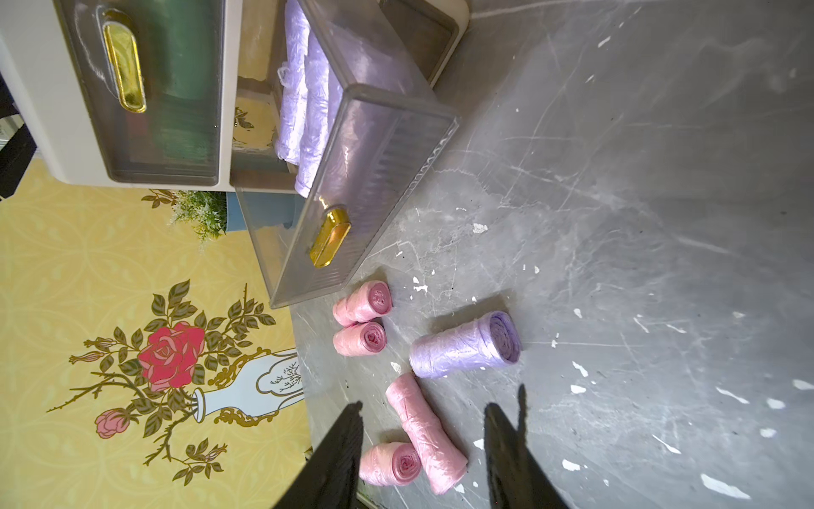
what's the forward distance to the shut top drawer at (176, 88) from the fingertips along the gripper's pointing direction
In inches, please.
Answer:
5.7 in.
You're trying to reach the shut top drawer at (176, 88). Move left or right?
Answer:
Left.
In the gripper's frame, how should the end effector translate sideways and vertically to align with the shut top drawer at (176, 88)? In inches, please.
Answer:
6.1 in to the left; 3.8 in up.
